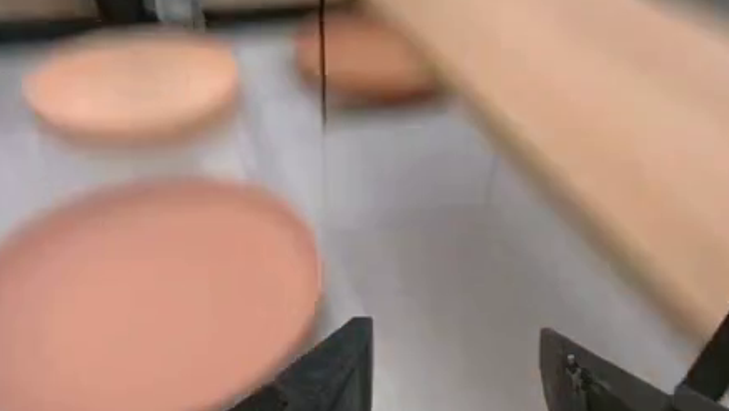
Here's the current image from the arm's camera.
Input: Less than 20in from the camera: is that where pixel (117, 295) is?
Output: Yes
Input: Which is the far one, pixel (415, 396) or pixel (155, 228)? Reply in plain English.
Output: Pixel (155, 228).
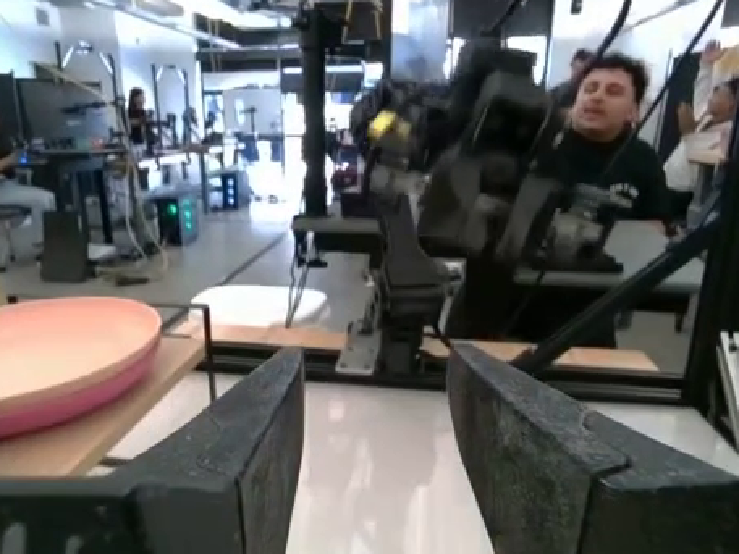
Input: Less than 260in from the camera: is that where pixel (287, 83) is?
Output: Yes
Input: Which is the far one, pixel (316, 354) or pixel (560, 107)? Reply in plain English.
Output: Pixel (316, 354).
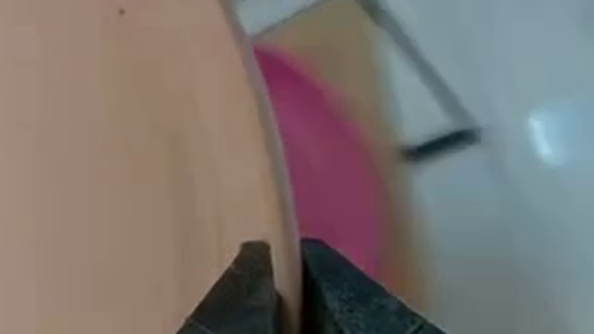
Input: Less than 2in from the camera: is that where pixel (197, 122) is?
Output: No
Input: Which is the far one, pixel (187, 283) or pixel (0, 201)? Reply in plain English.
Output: Pixel (0, 201).
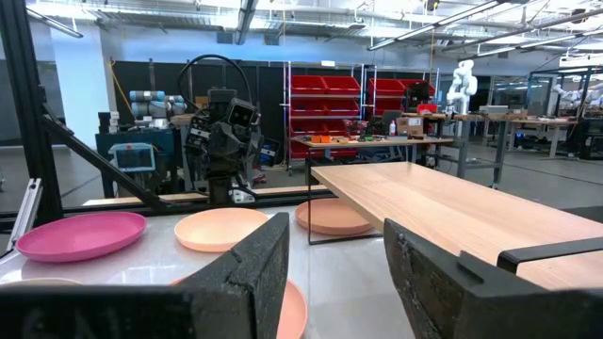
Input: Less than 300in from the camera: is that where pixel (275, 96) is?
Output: Yes
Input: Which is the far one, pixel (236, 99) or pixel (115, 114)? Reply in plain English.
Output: Pixel (115, 114).
